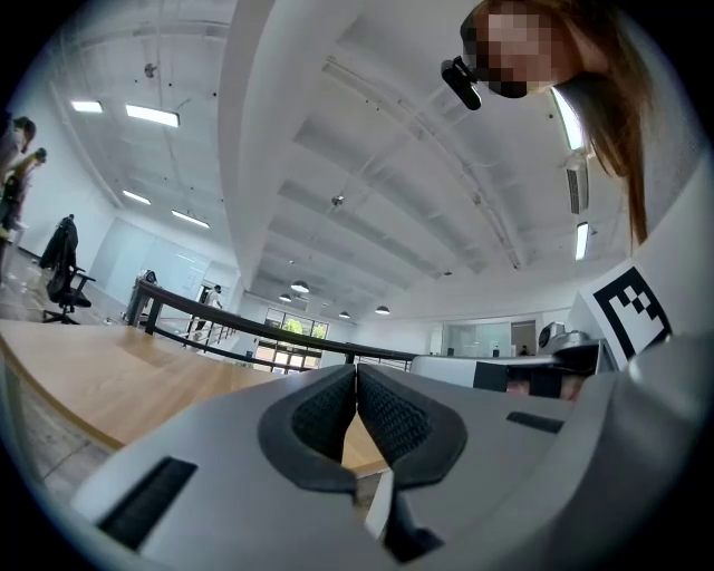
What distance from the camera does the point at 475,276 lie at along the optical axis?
17.393 ft

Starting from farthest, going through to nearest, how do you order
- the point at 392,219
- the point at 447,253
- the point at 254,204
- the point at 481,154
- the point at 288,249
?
the point at 288,249 → the point at 447,253 → the point at 392,219 → the point at 254,204 → the point at 481,154

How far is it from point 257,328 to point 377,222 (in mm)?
3678

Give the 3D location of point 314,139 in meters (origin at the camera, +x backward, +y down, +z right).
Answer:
(-2.248, -2.370, -0.710)

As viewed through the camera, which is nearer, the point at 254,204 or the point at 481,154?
the point at 481,154

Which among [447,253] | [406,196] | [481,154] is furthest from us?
[447,253]

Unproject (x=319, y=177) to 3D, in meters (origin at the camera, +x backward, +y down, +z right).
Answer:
(-3.018, -2.113, -0.750)

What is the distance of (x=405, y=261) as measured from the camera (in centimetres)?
510.4

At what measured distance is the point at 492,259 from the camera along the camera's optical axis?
4.192 metres

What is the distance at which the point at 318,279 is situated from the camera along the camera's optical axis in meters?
7.282

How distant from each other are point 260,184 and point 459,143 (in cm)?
293.3

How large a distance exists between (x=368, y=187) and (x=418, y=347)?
233.97 inches

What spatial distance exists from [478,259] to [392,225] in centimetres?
267.8

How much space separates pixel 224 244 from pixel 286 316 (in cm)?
375.9

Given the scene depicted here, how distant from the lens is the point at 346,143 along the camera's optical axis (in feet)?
7.427

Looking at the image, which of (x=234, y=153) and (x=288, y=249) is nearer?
(x=234, y=153)

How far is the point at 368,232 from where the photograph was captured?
4.419 meters

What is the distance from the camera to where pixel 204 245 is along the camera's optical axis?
4.420m

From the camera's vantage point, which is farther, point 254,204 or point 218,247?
point 218,247

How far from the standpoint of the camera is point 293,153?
2.501 m

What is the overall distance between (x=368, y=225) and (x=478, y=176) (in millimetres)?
2728

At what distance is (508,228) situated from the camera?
2.839m

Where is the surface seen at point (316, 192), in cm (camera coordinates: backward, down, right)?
(-341.1, -201.1, -90.1)
